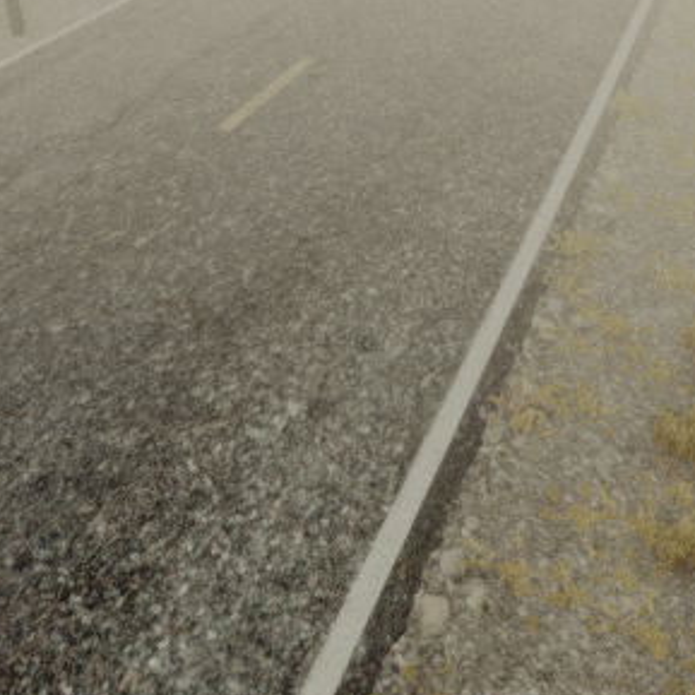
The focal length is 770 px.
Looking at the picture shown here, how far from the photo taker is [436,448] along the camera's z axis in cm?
574

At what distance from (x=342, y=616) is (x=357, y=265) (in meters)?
3.33

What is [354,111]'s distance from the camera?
30.0ft

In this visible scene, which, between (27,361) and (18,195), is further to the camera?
(18,195)

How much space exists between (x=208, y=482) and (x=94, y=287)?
89.3 inches

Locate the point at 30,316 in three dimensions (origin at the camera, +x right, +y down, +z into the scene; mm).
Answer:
(-2644, -263, 6147)

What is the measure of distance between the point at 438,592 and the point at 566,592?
0.81 meters

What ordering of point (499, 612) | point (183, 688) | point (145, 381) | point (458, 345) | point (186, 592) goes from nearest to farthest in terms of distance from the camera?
point (183, 688)
point (186, 592)
point (499, 612)
point (145, 381)
point (458, 345)

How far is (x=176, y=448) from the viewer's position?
5392 millimetres

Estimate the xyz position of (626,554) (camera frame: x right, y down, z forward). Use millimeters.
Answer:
(1834, 1367, 5445)

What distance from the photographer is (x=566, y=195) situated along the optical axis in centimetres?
839

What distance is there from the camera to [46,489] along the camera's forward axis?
502 cm

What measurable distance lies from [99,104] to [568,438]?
6506mm

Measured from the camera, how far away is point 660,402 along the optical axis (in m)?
6.50

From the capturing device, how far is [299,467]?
5427 mm

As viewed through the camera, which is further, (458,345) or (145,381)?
(458,345)

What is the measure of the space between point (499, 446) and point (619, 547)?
1044 mm

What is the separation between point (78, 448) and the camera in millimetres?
5274

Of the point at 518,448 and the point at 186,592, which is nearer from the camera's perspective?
the point at 186,592

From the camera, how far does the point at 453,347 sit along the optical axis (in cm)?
650

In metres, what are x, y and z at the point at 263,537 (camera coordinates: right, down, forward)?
(-0.56, 1.22, 5.01)

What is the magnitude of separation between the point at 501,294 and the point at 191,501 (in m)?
3.45

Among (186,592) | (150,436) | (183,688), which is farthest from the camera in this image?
(150,436)
